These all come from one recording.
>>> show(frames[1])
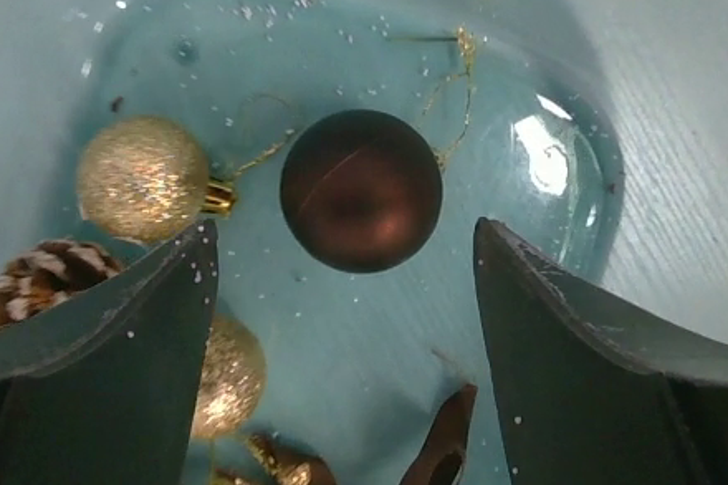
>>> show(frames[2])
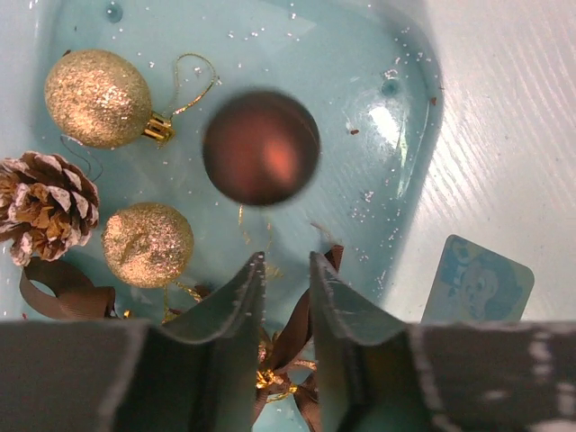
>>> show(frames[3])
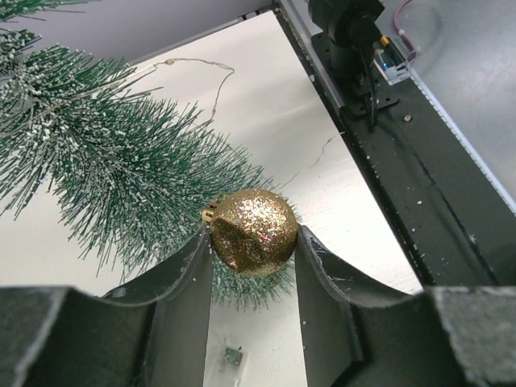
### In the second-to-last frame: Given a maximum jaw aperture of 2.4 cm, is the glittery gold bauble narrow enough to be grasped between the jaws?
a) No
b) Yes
a) No

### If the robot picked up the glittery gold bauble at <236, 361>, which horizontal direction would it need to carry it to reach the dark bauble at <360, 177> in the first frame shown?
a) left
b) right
b) right

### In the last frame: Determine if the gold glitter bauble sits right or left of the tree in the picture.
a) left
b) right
b) right

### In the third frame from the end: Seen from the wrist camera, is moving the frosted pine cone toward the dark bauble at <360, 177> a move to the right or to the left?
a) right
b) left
a) right

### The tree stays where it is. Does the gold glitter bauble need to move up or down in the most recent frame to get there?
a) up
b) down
a) up

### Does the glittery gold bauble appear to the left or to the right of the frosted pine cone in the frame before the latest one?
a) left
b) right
b) right

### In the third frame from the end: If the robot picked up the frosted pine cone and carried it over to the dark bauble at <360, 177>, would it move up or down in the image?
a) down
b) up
b) up

